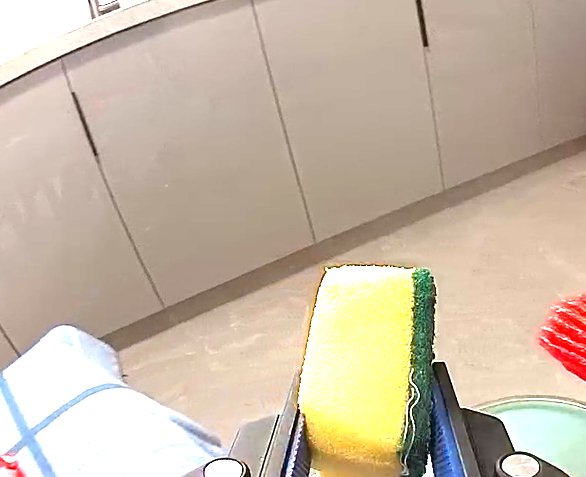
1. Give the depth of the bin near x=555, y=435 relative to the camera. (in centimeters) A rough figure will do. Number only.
33
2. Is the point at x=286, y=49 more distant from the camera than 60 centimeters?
yes
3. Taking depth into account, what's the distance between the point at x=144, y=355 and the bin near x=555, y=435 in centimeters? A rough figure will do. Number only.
105
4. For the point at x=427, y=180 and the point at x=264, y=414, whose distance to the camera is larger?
point at x=427, y=180
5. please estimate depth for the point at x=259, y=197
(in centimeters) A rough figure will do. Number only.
115
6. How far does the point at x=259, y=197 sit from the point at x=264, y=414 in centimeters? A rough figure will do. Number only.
51
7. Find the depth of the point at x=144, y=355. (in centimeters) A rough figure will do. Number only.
118
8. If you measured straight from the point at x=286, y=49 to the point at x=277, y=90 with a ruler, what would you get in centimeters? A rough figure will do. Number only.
9
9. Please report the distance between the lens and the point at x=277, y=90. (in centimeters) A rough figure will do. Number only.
105
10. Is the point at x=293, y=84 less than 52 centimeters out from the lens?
no
